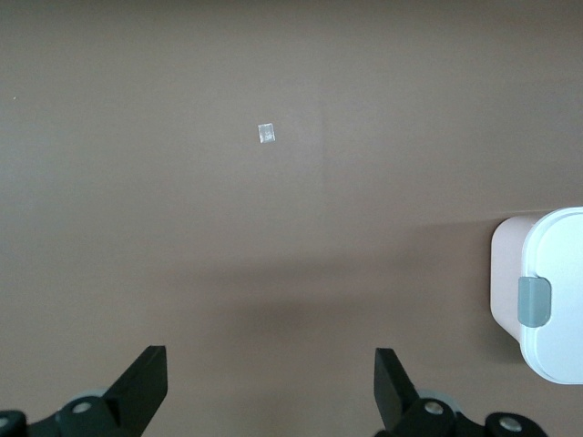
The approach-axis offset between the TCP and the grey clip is 286 millimetres.
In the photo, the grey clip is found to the right of the gripper.
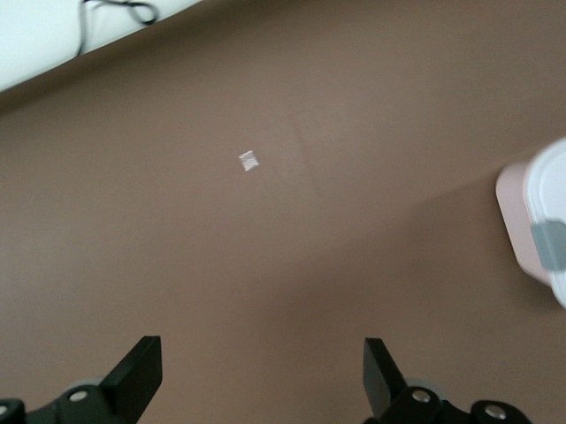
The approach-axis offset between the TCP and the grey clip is 260 millimetres.
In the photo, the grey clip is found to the right of the gripper.
